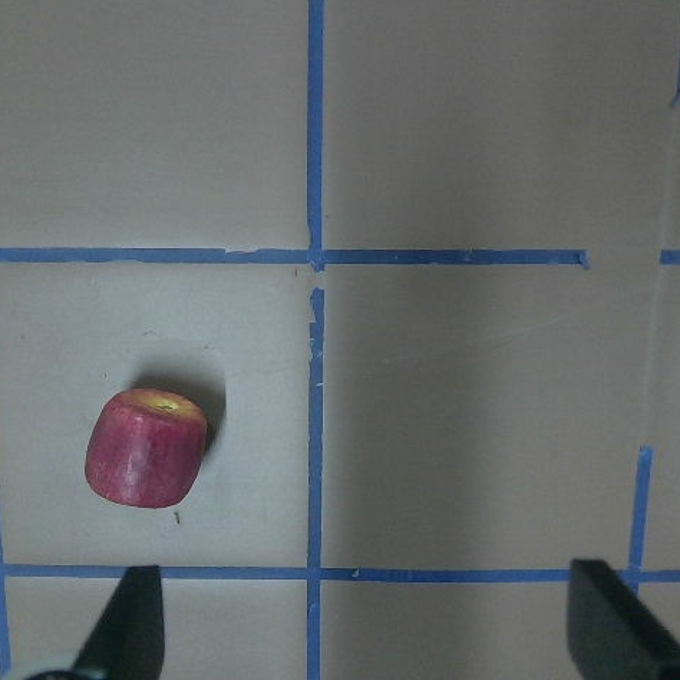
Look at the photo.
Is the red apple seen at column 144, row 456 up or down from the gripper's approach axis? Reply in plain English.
To aim directly at the red apple seen at column 144, row 456, the end effector must shift, in its own frame, down.

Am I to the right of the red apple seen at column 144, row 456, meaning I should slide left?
yes

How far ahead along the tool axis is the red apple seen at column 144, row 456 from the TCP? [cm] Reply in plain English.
Measured along the approach axis, the fingertips are short of the red apple seen at column 144, row 456 by 25.0 centimetres.

